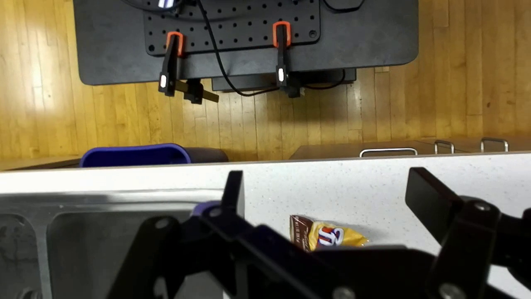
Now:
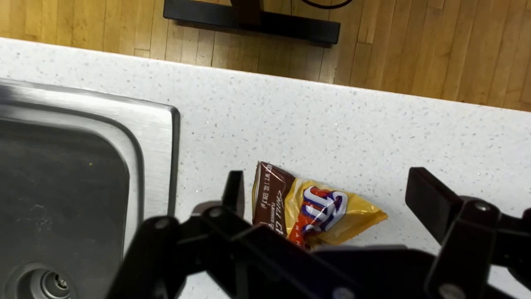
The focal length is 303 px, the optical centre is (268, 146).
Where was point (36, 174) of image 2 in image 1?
hidden
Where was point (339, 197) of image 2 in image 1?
[338, 232]
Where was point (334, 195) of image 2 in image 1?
[335, 231]
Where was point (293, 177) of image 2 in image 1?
[312, 222]
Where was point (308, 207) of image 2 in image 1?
[320, 239]
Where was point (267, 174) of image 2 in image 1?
[296, 222]
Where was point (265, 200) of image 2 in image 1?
[298, 237]
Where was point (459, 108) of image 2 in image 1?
[410, 162]
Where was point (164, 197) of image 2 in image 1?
hidden
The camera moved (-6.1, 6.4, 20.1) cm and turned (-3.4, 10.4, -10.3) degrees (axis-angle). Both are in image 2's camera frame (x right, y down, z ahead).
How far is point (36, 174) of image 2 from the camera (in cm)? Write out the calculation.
Same point in image 1: hidden, so can't triangulate
Estimated depth ≈ 43.8 cm
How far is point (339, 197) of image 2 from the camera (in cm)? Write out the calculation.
Same point in image 1: (338, 232)
Lens distortion: small
Without the rotation = (338, 232) rotated by (3.4, -10.4, 10.3) degrees = (267, 217)
Disparity in x = 267 - 339 = -72 px
Pixels from centre = 267 - 268 = -1 px
Depth = (focal length * move right - pixels from centre * move ahead) / disparity = (303 * (-6.1) - (-1) * 20.1) / (-72) = (-1848.3 - (-20.1)) / (-72) = -1828.2 / (-72) = 25.4 cm
